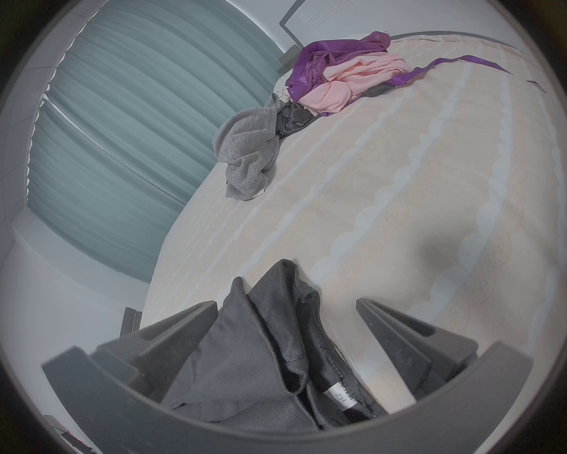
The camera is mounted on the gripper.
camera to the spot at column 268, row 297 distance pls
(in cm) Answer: 12.1
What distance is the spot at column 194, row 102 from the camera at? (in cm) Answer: 95.2
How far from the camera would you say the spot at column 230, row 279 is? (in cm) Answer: 20.5
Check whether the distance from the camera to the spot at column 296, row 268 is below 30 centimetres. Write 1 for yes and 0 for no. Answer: 1
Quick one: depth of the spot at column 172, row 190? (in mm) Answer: 1296
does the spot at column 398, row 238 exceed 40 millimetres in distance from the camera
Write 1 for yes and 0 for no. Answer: 1
